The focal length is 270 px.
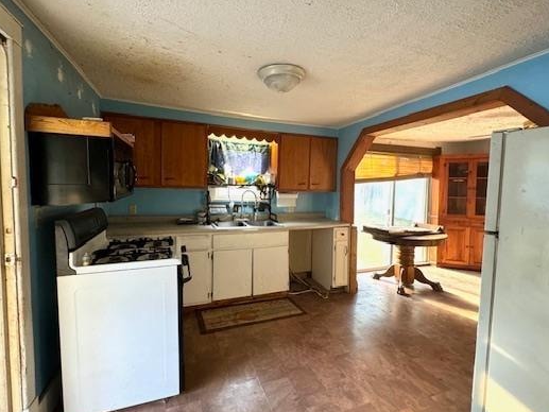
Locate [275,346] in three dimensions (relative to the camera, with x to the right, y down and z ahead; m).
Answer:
(0.01, 1.23, 2.40)

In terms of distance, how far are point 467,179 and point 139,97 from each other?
5.03m

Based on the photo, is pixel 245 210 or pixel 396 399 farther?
pixel 245 210

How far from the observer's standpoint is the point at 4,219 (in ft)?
4.30

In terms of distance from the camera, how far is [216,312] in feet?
9.84

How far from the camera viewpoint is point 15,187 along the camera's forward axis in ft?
4.33

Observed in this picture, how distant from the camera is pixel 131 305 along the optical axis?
1.67 metres

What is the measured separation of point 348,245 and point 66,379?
9.87 feet

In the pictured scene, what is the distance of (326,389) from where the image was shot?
75.3 inches

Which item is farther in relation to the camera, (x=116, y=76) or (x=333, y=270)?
(x=333, y=270)

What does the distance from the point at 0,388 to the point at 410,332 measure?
2957mm

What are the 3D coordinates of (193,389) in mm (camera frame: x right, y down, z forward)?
(-555, 1266, 1920)

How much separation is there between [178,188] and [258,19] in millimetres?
2285

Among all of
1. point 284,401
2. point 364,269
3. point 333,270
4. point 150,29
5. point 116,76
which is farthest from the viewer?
point 364,269

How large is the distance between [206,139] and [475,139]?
14.6ft

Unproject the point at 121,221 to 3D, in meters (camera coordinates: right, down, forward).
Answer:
(-1.74, 0.17, 3.14)

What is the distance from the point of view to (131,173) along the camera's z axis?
93.4 inches

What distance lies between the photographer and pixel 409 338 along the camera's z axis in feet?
8.36

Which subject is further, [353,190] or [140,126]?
[353,190]

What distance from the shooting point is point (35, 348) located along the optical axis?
1.54 meters

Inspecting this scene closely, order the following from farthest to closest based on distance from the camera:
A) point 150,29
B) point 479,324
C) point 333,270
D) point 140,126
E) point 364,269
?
point 364,269
point 333,270
point 140,126
point 150,29
point 479,324

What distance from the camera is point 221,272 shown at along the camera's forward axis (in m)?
3.06

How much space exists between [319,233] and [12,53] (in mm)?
3342
